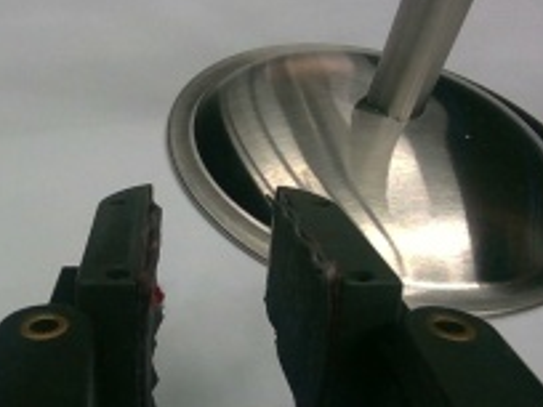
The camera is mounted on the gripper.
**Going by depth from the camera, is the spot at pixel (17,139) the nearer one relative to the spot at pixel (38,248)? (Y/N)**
N

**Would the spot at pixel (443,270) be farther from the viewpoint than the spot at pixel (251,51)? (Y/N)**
N

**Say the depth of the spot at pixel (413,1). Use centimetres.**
17.6 centimetres

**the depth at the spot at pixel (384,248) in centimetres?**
17.7 centimetres

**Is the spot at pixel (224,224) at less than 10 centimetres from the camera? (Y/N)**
N

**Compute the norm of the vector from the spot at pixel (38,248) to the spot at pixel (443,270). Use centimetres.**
11.5 centimetres

